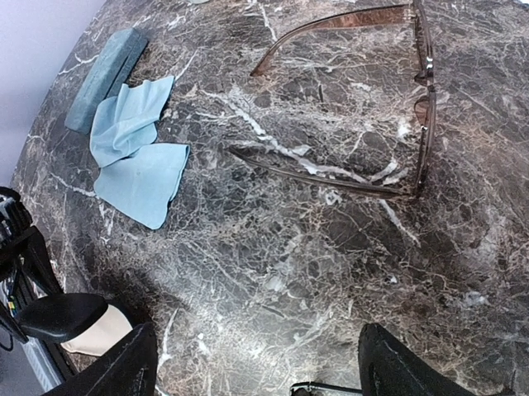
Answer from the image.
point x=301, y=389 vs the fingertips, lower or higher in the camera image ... Lower
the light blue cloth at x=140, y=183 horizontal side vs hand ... Left
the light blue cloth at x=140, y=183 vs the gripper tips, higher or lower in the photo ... Higher
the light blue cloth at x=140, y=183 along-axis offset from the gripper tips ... 0.181m
